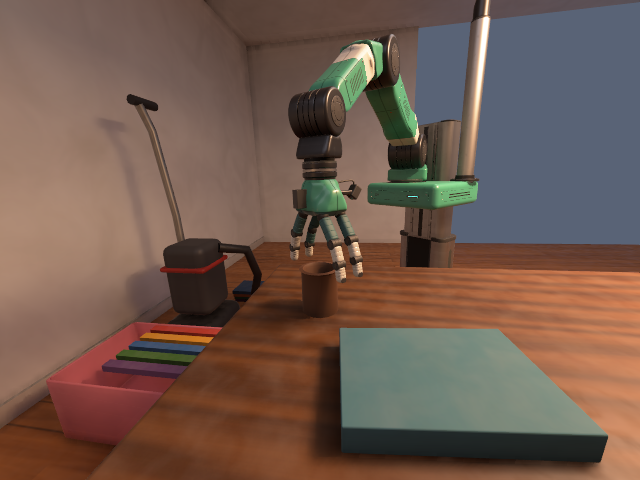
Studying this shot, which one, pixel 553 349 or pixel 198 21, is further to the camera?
pixel 198 21

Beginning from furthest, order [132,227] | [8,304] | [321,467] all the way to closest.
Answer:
1. [132,227]
2. [8,304]
3. [321,467]

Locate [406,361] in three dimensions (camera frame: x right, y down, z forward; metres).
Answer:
(0.106, 0.148, 0.318)

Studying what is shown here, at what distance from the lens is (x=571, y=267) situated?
2.683m

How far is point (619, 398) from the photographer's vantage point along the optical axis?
11.62 inches

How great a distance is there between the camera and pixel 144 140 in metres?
1.874

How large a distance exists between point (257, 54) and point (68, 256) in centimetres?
335.2

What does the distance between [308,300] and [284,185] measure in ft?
11.643

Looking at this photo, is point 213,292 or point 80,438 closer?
point 80,438

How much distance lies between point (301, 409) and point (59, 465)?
52.31 inches

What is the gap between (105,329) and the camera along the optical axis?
5.244ft

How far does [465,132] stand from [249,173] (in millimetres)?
3169

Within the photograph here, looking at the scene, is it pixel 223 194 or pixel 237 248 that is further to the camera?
pixel 223 194

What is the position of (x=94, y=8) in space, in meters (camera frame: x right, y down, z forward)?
(-1.313, -1.348, 1.519)

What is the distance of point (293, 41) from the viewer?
133.17 inches

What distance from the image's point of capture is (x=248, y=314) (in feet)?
1.644

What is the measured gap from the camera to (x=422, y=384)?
0.283 m

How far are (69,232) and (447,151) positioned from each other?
1880 mm

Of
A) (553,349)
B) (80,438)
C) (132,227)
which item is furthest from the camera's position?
(132,227)

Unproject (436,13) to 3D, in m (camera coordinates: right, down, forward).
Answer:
(1.293, -2.514, 2.896)

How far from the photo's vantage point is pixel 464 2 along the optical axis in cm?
272.1

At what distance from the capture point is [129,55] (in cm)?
174.9

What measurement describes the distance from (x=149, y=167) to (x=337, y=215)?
2.017m
